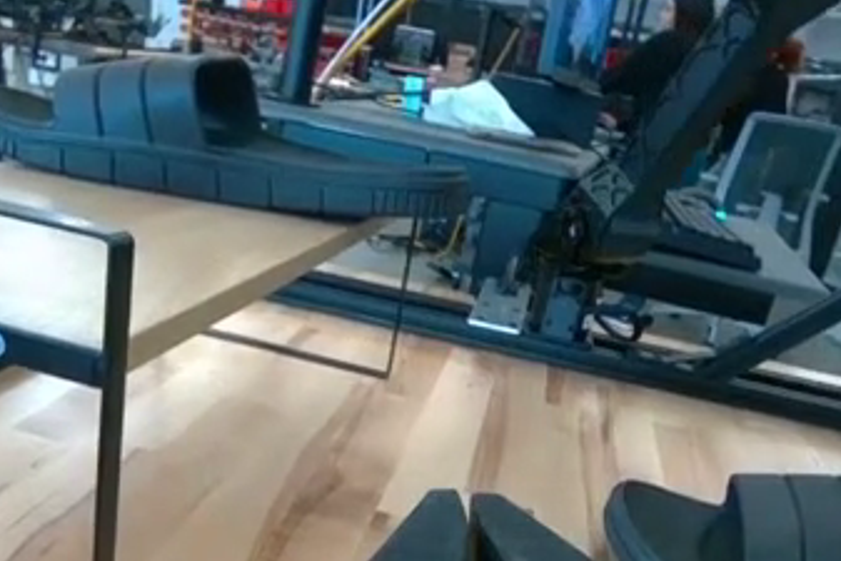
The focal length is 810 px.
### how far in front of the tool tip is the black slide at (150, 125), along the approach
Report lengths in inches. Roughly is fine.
The forward offset of the black slide at (150, 125) from the gripper's fingertips along the tool axis is 14 in.

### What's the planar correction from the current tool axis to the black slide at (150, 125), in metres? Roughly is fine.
To line the gripper up with the black slide at (150, 125) in its own frame, it should move 0.14 m to the left and 0.04 m up.

